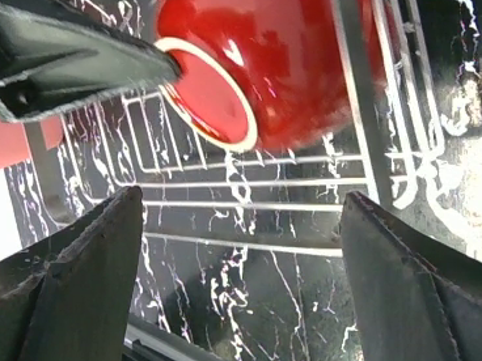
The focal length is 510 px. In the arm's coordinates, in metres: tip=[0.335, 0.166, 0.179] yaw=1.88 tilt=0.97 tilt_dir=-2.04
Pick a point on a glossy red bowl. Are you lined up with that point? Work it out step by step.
Glossy red bowl: at (244, 16)
Where the gripper would land, going straight down: (473, 111)
Error right in the picture ≈ -0.043 m
Error up in the picture ≈ 0.050 m
Picture right, in the arm's axes = (cos(yaw), sin(yaw)) = (cos(1.88), sin(1.88)) = (-0.304, 0.953)
Picture up, in the arm's axes = (-sin(yaw), cos(yaw)) = (-0.953, -0.304)
Move = error right * picture right + error up * picture up = -0.043 * (-0.304, 0.953) + 0.050 * (-0.953, -0.304) = (-0.035, -0.056) m
New position = tip + move = (0.335, 0.166) + (-0.035, -0.056) = (0.300, 0.110) m
Distance to move = sqrt((-0.035)^2 + (-0.056)^2) = 0.066 m
Lined up (within 0.02 m)? 0.066 >= 0.02, so no
